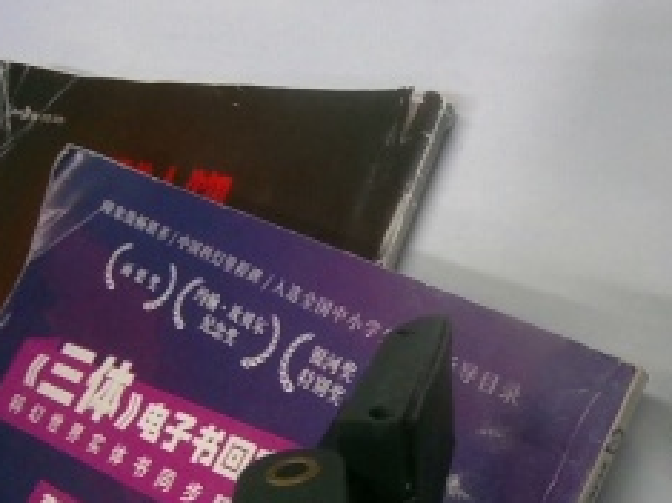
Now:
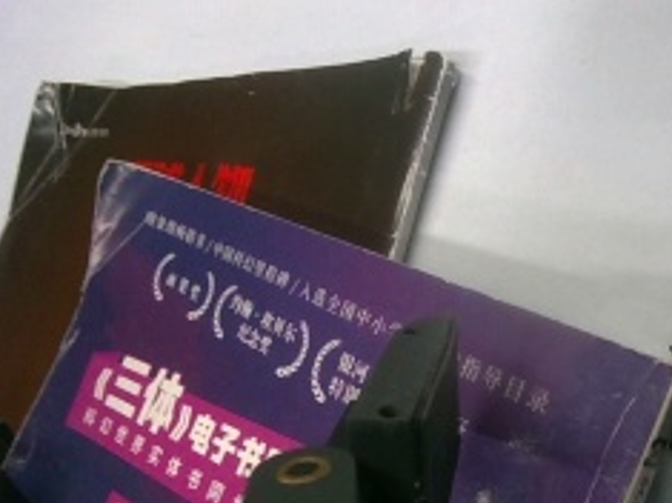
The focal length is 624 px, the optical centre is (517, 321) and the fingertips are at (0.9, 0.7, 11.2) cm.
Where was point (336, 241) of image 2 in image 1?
[317, 243]
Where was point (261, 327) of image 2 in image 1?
[228, 319]
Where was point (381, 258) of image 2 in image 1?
[363, 261]
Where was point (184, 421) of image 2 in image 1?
[132, 409]
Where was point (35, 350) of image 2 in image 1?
out of view
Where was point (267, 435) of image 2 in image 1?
[228, 424]
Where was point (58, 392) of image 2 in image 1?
out of view
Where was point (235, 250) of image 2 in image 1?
[203, 244]
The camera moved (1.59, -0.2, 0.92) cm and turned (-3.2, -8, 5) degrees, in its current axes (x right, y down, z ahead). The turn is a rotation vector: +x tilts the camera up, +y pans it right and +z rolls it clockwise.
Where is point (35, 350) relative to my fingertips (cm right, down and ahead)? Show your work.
Match in image 1: out of view, so can't triangulate
Depth by eye ≈ 22.5 cm
Right of the camera ≈ -17.6 cm
Down from the camera ≈ 1.1 cm
Offset = (right, down, depth) - fingertips = (-17.6, 1.1, 22.5) - (0.9, 0.7, 11.2) = (-18.5, 0.4, 11.3) cm
Between the fingers? no
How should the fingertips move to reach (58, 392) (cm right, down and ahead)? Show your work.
Match in image 1: out of view, so can't triangulate
Depth by eye ≈ 19.2 cm
Right of the camera ≈ -14.3 cm
Down from the camera ≈ 2.2 cm
Offset = (right, down, depth) - fingertips = (-14.3, 2.2, 19.2) - (0.9, 0.7, 11.2) = (-15.2, 1.5, 8.0) cm
Between the fingers? no
